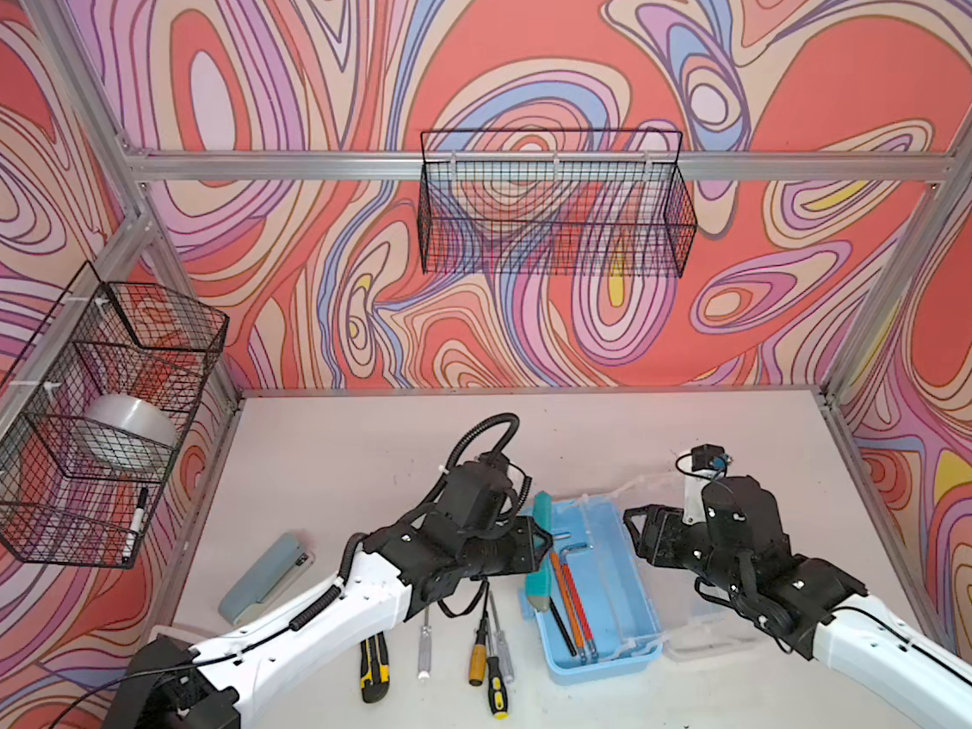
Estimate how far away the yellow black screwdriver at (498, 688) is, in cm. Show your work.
Real size ≈ 8.2 cm
Edges: (498, 657), (498, 720)
Apparent size = 720 − 657 = 63 px
Focal length ≈ 630 px
Distance = focal length × real size ÷ apparent size = 630 × 8.2 ÷ 63 = 82.0 cm
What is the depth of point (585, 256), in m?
1.076
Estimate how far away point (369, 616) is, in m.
0.542
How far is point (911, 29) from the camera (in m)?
0.818
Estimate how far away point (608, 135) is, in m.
0.925
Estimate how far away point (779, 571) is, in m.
0.622
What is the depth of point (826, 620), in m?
0.544
